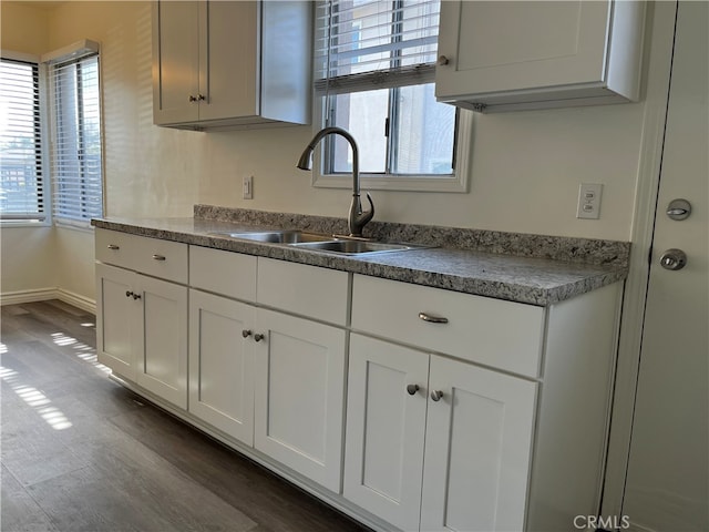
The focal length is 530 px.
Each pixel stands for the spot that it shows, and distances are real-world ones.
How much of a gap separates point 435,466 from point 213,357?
1.02 m

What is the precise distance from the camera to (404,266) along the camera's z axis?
4.67ft

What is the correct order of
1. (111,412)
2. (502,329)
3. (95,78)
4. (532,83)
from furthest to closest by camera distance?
1. (95,78)
2. (111,412)
3. (532,83)
4. (502,329)

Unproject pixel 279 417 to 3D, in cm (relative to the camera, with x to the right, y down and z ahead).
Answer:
(-26, 52, 182)

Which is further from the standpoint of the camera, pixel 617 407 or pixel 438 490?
pixel 617 407

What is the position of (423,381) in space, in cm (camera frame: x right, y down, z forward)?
(18, 31, 141)

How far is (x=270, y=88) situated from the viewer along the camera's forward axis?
2.31 meters

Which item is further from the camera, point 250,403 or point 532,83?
point 250,403

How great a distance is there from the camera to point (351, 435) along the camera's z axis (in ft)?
5.25

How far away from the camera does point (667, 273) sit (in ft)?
5.14

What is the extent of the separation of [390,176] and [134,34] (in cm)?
238

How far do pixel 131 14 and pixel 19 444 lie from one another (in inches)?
108

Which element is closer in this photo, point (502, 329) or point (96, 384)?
point (502, 329)

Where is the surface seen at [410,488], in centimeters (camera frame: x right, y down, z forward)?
(15, 61, 148)

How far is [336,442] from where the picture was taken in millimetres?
1644

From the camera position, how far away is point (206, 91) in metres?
2.51

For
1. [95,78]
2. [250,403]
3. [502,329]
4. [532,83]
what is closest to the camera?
[502,329]

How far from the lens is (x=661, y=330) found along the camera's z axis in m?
1.59

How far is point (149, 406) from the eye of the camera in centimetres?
256

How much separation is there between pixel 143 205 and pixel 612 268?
3005mm

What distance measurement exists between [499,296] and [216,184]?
85.8 inches

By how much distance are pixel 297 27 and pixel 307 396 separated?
1623 millimetres

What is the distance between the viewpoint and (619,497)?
1.69m
